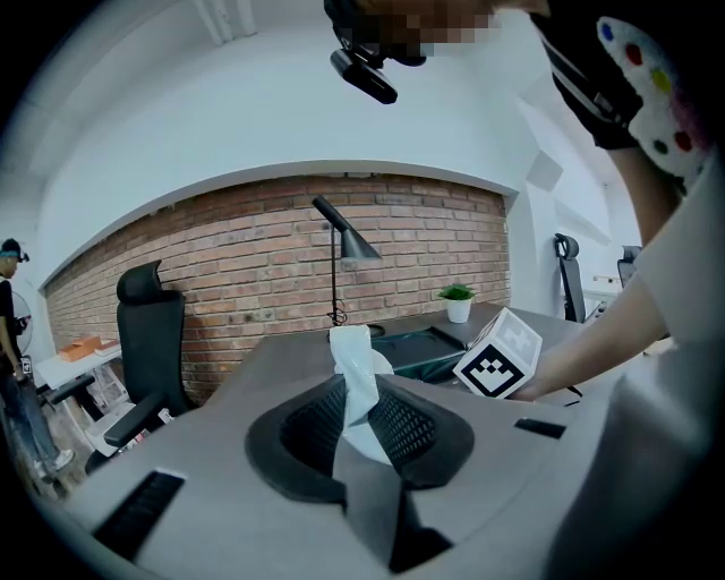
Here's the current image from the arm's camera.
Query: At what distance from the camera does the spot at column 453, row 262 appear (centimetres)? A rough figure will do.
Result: 85 cm
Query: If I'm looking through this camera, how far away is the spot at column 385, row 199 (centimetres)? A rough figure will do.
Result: 75 cm
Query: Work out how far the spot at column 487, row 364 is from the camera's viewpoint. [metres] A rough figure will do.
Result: 0.15 m
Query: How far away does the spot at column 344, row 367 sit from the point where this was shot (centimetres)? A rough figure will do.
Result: 10 cm
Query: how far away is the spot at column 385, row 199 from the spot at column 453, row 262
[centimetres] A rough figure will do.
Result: 48 cm
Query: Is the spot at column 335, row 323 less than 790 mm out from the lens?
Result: yes
